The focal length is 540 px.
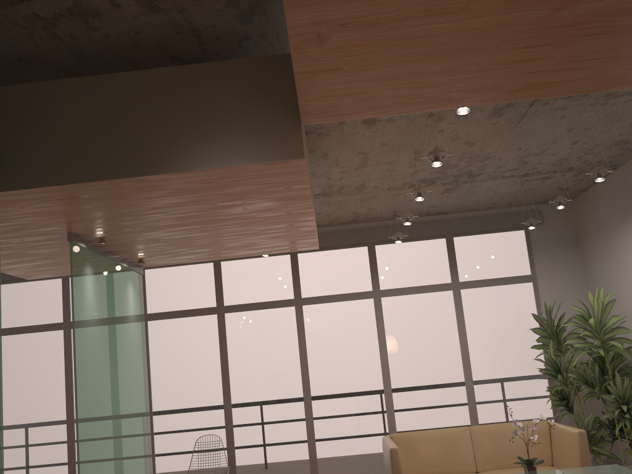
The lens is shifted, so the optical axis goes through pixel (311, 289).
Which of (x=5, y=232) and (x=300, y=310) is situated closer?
(x=5, y=232)

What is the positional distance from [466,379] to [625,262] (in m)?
2.24

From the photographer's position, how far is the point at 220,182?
293cm

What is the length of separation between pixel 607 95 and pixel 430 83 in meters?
2.45

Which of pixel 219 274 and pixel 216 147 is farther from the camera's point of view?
pixel 219 274

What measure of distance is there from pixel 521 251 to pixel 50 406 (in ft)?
21.0

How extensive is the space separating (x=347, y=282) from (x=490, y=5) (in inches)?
206

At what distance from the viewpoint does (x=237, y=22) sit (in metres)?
2.84

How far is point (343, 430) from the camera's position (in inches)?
268

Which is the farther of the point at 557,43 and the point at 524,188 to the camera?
the point at 524,188

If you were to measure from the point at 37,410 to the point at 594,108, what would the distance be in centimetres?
705

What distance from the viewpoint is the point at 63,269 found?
15.3 ft

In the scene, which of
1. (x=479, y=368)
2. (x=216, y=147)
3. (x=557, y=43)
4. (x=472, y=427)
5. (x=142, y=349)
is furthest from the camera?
(x=479, y=368)

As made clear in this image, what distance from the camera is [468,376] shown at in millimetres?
6831

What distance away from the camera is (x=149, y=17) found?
2733mm

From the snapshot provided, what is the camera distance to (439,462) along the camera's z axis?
548 cm

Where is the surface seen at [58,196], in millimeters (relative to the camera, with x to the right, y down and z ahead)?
(-1354, -498, 2908)

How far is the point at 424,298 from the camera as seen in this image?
23.0 feet

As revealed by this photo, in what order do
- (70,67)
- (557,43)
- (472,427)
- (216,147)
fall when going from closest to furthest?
1. (557,43)
2. (216,147)
3. (70,67)
4. (472,427)

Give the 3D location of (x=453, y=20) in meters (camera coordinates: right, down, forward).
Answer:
(0.52, -0.99, 1.99)

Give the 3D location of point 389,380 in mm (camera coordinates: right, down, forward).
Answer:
(971, 1142, 6869)

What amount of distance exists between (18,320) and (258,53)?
5.70 meters

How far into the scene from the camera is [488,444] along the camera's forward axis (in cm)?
551
